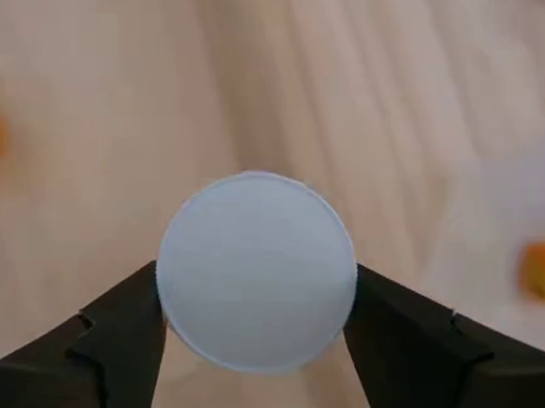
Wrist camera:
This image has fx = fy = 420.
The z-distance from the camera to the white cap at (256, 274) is 9.4 cm.
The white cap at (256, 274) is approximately 4.5 cm in width.
